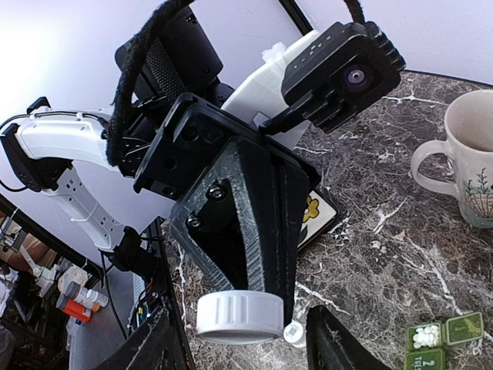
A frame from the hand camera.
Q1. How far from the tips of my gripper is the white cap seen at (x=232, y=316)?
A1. 2.5 cm

